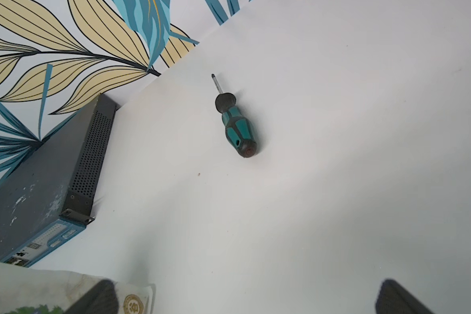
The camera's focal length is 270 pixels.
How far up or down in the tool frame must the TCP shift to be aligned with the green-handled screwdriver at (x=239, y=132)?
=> 0.027 m down
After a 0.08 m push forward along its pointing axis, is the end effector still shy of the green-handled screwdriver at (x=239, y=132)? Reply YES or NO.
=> YES
